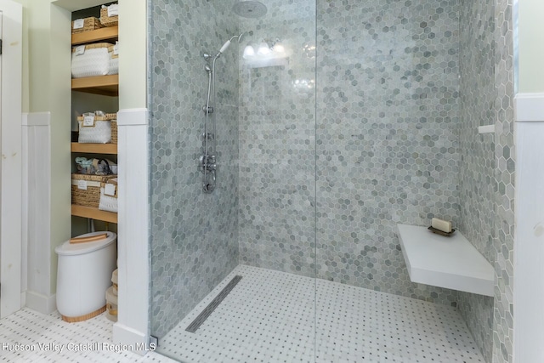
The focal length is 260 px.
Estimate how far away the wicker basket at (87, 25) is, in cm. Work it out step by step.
Endpoints: (71, 27), (100, 22)
Real span ≈ 20.0 cm
Span in pixels = sqrt((100 - 71)^2 + (27 - 22)^2) = 29 px
Depth = focal length * real span / span in pixels = 260 * 20.0 / 29 = 179.3 cm
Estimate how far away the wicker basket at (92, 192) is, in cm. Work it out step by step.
Endpoints: (71, 190), (117, 190)
Real span ≈ 33.3 cm
Span in pixels = 117 - 71 = 46 px
Depth = focal length * real span / span in pixels = 260 * 33.3 / 46 = 188.2 cm
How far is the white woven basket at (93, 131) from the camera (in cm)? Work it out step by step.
Endpoints: (78, 130), (111, 130)
Real span ≈ 22.6 cm
Span in pixels = 111 - 78 = 33 px
Depth = focal length * real span / span in pixels = 260 * 22.6 / 33 = 178.1 cm
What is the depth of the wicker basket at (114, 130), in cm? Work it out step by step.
Endpoints: (114, 119), (114, 144)
Real span ≈ 16.4 cm
Span in pixels = 144 - 119 = 25 px
Depth = focal length * real span / span in pixels = 260 * 16.4 / 25 = 170.6 cm
